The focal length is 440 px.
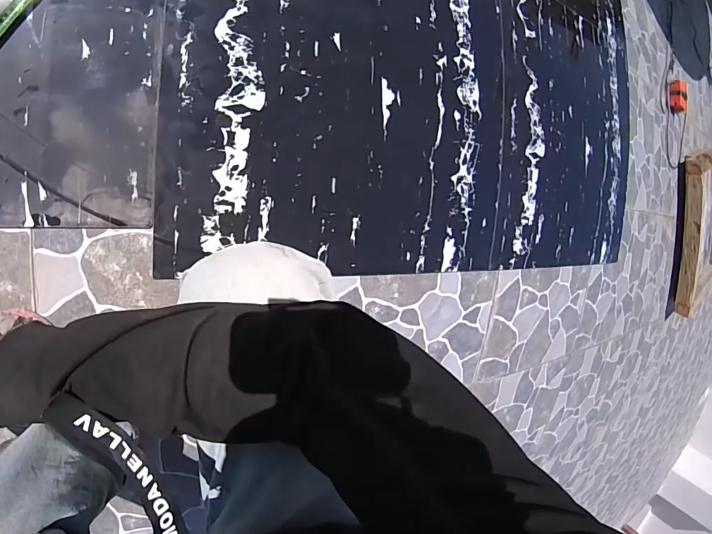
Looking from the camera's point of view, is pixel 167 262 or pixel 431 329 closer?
pixel 167 262

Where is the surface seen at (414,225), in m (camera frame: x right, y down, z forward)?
(0.096, -0.065, 0.706)

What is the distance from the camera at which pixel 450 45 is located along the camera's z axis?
2.190ft

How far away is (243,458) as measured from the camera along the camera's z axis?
33.9cm

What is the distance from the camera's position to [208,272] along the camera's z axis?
0.33 m

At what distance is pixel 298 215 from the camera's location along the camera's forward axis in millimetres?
599

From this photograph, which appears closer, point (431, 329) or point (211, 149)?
point (211, 149)

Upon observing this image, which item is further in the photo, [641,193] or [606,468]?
[606,468]

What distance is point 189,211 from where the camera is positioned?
0.53 m

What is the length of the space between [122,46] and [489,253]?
27.68 inches

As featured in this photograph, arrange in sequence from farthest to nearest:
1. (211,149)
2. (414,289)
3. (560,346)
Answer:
1. (560,346)
2. (414,289)
3. (211,149)

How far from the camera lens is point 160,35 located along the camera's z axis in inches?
17.74

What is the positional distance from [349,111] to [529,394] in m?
0.84

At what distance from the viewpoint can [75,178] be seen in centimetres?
44.6

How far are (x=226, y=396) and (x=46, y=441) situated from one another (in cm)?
23.2

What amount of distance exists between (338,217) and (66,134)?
0.39 m

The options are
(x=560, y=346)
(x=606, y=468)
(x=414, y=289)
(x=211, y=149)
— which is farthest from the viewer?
(x=606, y=468)

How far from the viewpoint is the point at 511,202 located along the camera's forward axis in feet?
2.66

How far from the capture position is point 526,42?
0.76 m

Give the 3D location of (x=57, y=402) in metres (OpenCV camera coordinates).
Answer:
(-0.178, 0.089, 0.215)

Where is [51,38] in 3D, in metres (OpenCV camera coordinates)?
(-0.352, -0.284, 0.379)

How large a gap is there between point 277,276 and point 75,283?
0.33 metres

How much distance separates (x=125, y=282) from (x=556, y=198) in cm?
86.0
